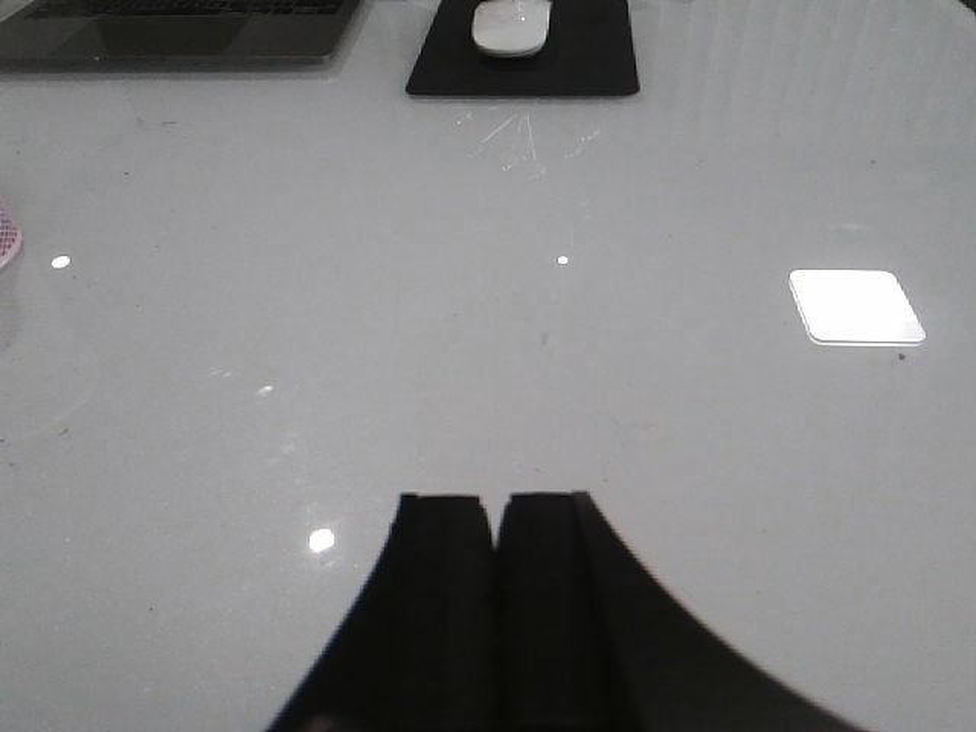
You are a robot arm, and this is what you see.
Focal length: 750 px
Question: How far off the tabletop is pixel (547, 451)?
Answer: 0.0 cm

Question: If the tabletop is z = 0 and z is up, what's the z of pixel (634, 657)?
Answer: 15.5 cm

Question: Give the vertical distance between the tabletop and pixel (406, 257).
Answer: 0.0 cm

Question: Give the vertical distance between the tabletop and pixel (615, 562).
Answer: 14.5 cm

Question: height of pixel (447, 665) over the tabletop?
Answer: 15.2 cm

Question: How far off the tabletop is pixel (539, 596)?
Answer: 14.4 cm

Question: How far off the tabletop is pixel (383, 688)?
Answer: 15.5 cm

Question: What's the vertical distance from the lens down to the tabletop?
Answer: 22.6 cm

